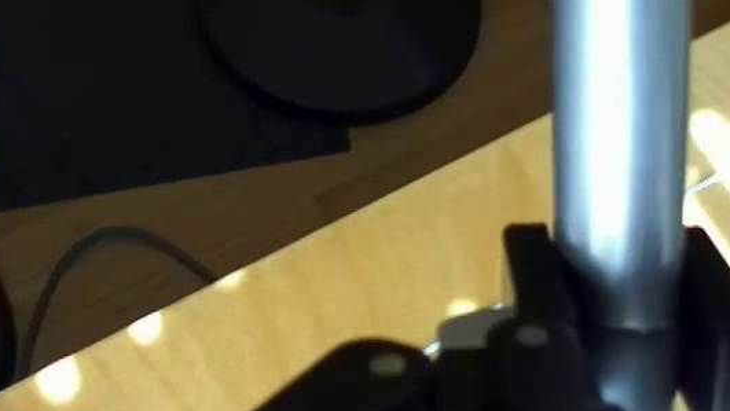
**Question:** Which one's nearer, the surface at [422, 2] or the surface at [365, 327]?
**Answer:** the surface at [365, 327]

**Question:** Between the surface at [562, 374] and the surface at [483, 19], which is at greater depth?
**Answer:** the surface at [483, 19]

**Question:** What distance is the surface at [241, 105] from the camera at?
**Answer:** 119.8 centimeters

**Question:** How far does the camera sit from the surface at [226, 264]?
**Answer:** 111.8 centimeters

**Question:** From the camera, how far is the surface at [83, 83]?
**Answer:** 120.0 centimeters

